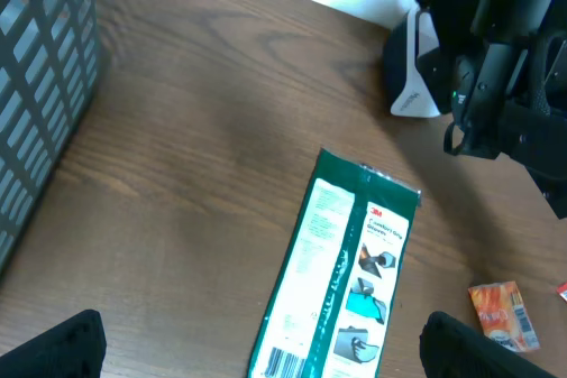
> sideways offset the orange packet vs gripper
That's 27.3 centimeters right.
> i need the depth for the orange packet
That's 41.7 centimeters.
